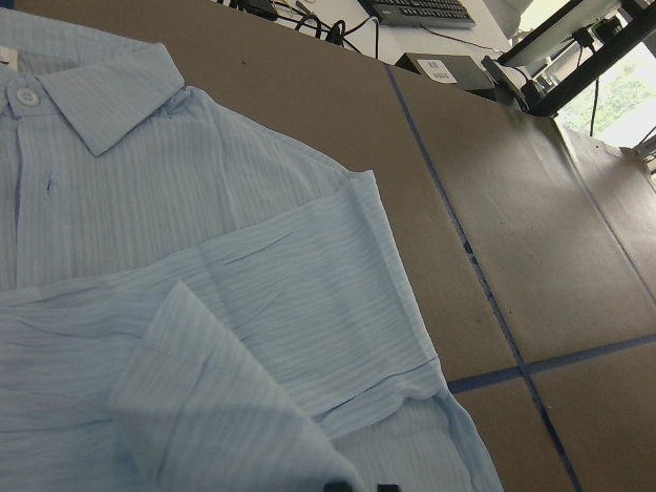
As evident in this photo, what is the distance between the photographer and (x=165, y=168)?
339 millimetres

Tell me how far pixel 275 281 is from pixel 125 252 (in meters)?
0.100

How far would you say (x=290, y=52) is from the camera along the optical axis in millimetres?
502

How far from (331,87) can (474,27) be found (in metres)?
0.909

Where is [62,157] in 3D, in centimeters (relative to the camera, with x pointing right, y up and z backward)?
(-16.2, 5.4, -29.8)

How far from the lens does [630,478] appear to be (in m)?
0.454

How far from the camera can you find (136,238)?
29.8 centimetres

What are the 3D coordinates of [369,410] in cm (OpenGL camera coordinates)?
(2.8, -10.8, -31.9)

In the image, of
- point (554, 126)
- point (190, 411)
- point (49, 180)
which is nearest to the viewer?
point (190, 411)

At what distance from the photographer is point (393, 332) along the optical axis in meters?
0.368

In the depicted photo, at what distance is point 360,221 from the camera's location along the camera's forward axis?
420 mm

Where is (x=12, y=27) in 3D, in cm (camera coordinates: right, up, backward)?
(-21.0, 14.6, -32.5)

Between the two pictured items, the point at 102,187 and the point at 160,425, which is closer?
the point at 160,425

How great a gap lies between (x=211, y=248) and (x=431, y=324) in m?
0.197

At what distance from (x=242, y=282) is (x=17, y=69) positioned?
19.9 cm

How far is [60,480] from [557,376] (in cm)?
43.2

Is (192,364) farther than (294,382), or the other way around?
(294,382)

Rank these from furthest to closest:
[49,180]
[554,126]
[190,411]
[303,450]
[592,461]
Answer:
1. [554,126]
2. [592,461]
3. [49,180]
4. [190,411]
5. [303,450]

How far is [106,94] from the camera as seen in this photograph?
342 millimetres

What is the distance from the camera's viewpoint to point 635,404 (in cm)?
53.1

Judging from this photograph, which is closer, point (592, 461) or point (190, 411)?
point (190, 411)

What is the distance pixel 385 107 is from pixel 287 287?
0.299 meters

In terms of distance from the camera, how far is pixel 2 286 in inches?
9.59
